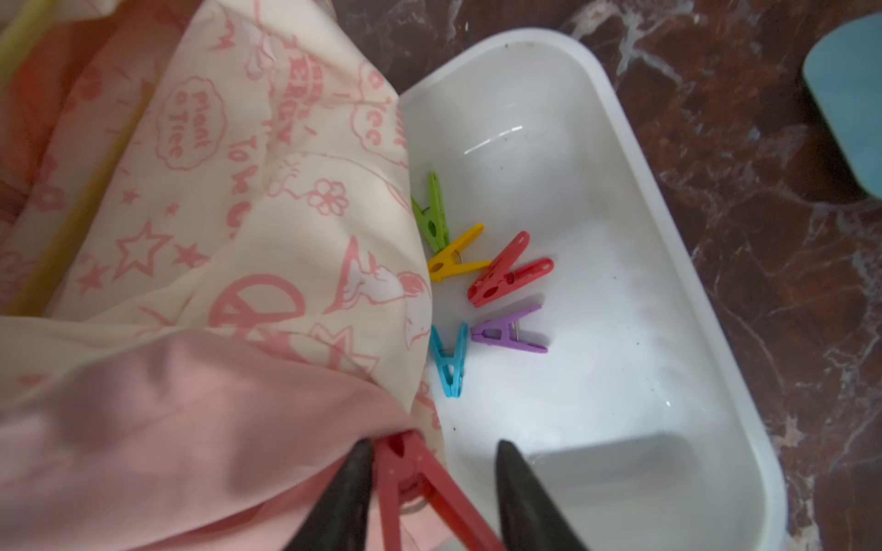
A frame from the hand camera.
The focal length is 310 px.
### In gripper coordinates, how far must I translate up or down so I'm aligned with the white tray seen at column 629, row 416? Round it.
6 cm down

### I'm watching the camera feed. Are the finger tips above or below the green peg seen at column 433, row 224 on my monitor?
below

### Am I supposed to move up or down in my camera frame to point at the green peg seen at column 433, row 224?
up

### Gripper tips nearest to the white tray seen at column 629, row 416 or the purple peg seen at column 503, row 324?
the purple peg

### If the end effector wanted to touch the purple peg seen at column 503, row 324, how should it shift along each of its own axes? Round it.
5 cm right, 3 cm down, 11 cm forward

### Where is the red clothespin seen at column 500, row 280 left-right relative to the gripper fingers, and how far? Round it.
4 cm right

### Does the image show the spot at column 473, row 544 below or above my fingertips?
below

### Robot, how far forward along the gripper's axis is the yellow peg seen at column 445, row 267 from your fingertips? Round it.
14 cm

